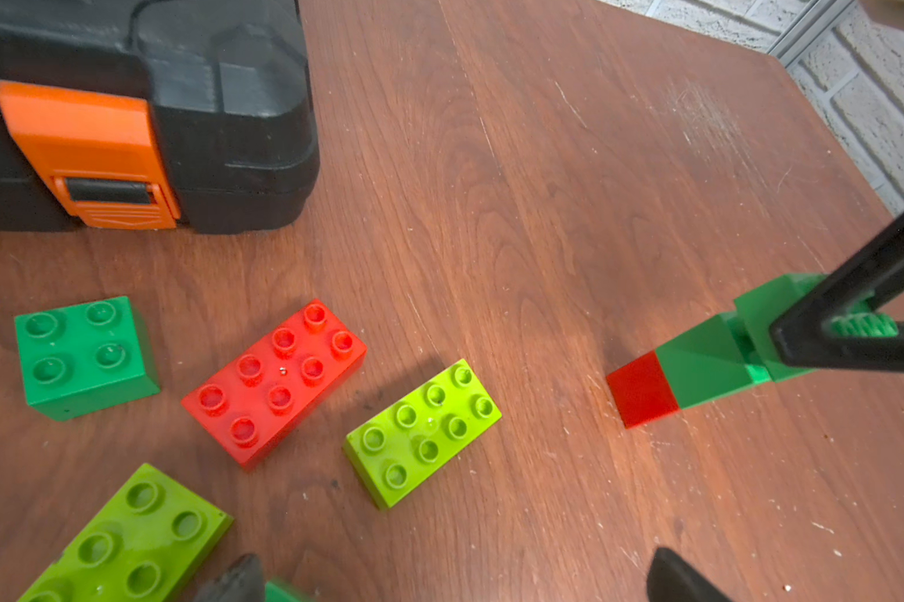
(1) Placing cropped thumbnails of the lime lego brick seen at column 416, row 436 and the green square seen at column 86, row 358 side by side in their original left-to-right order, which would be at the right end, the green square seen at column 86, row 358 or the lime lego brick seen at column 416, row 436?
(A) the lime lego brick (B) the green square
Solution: A
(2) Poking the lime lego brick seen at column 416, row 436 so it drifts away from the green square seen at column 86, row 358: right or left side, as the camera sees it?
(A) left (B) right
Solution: A
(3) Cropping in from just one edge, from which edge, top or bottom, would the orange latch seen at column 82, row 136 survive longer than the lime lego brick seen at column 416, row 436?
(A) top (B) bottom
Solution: B
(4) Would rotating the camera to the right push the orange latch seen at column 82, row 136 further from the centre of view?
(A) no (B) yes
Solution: B
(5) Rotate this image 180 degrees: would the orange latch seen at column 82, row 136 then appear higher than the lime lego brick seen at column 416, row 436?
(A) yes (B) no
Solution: B
